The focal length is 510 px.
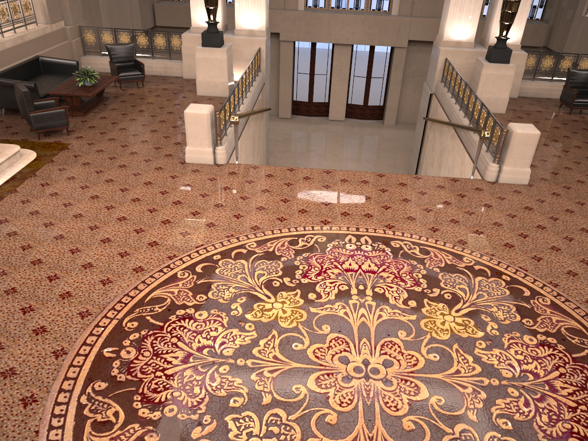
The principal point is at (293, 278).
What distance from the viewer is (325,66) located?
18535mm

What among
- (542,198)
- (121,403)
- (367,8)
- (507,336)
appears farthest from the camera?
(367,8)

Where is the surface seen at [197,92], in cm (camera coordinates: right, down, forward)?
(-210, -404, 1097)

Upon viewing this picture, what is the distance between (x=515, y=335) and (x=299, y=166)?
38.0 feet

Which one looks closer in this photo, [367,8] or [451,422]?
[451,422]

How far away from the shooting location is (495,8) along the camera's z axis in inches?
441

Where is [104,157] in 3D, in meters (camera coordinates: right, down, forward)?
(-3.00, -1.93, 8.03)

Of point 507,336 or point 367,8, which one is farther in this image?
point 367,8

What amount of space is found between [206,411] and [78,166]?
5282mm

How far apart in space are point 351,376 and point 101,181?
493cm

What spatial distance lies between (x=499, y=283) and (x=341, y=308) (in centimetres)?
185

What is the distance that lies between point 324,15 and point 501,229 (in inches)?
531

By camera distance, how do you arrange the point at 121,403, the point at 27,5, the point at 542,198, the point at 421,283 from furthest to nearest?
the point at 27,5
the point at 542,198
the point at 421,283
the point at 121,403

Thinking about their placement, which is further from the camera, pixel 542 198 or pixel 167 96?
pixel 167 96

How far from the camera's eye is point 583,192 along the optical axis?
25.0 ft

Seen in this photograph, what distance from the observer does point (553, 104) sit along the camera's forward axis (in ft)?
37.8

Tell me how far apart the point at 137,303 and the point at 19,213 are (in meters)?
2.61

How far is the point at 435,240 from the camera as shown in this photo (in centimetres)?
628

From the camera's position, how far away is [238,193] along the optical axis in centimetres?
715

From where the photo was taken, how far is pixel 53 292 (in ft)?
16.8

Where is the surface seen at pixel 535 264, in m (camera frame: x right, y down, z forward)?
(2.82, -0.17, 5.91)

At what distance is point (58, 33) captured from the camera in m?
11.5

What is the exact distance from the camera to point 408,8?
17110 millimetres
